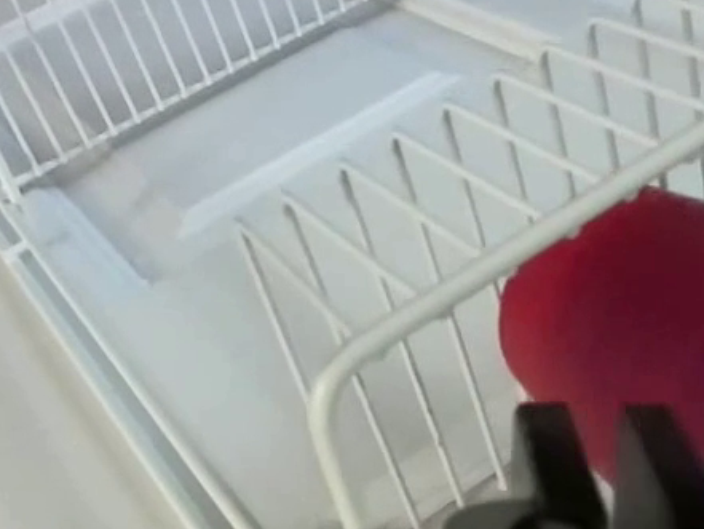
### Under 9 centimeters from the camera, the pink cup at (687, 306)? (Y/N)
N.

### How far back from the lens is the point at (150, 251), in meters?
It's 0.476 meters away.

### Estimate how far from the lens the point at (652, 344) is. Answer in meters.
That's 0.214 meters.

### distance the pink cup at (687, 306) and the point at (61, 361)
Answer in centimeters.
The distance is about 27.3 centimeters.

